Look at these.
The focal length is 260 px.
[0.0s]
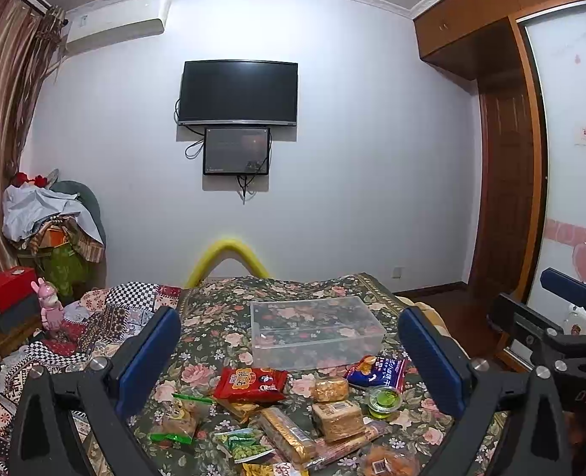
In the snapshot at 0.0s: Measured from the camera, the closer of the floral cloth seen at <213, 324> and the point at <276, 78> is the floral cloth seen at <213, 324>.
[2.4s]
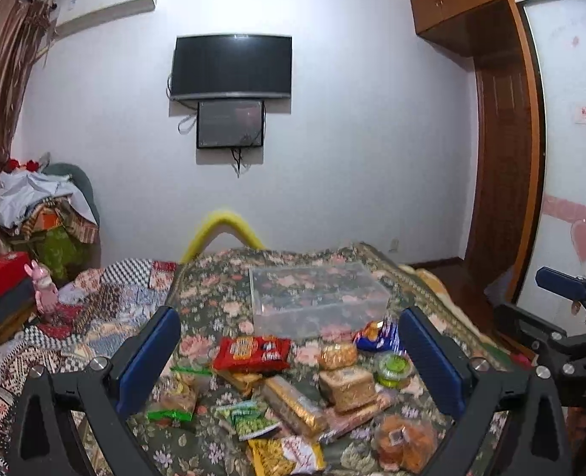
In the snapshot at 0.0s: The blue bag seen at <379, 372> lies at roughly 0.39 m from the camera.
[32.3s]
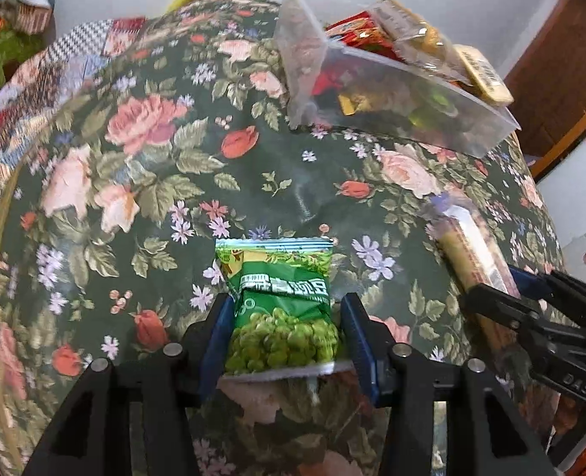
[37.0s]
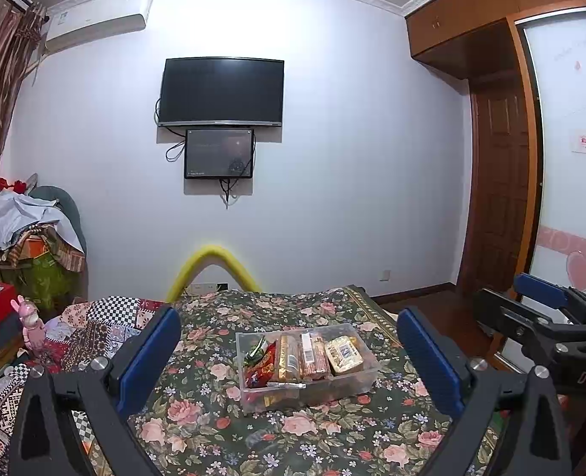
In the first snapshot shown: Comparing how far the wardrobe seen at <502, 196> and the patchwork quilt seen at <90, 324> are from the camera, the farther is the wardrobe.
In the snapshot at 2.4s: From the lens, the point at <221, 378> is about 0.36 m away.
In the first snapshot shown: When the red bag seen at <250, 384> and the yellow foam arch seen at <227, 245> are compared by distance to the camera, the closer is the red bag.
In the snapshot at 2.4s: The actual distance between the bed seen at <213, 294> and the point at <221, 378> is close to 0.24 m.
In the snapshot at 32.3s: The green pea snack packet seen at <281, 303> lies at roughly 0.11 m from the camera.
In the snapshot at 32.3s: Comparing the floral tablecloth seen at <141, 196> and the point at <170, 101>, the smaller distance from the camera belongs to the floral tablecloth seen at <141, 196>.
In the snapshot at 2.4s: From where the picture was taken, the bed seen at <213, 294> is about 0.57 m away.
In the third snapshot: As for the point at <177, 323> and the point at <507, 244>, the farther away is the point at <507, 244>.
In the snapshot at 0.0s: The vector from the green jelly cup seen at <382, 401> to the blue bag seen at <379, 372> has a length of 0.07 m.
